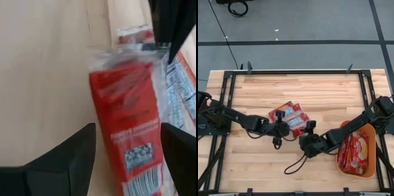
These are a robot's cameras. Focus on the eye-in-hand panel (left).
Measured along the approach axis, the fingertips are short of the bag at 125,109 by 1.3 centimetres.
